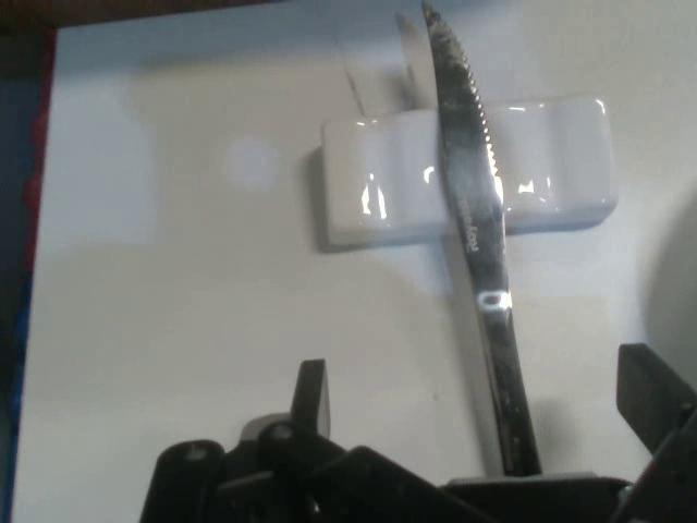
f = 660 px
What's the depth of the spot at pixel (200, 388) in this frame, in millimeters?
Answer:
~233 mm.
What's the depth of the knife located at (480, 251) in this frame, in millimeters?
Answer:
~229 mm.
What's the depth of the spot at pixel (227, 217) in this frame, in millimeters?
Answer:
~253 mm.
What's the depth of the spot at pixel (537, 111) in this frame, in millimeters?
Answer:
~239 mm.
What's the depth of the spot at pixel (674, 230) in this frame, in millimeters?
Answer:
~243 mm.
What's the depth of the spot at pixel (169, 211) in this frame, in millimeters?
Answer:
~255 mm.
